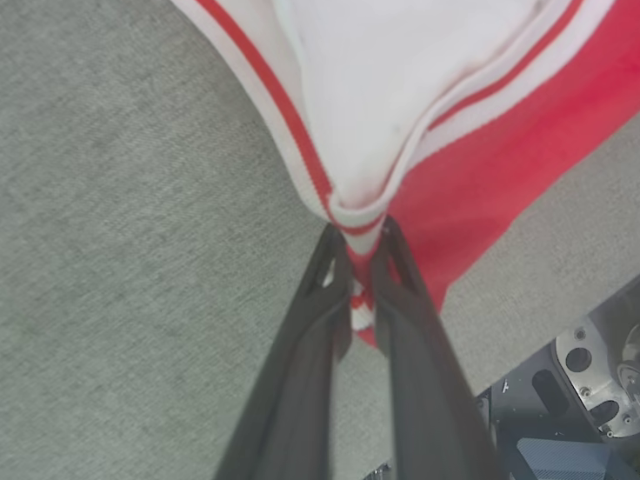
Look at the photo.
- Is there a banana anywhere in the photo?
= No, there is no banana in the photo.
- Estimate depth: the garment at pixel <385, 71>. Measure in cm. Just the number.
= 11.5
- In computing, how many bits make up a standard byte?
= Eight bits
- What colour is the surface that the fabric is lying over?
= Grey
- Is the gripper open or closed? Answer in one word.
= Closed
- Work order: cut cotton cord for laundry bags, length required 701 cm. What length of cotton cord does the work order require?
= The work order requires 701 cm of cotton cord.
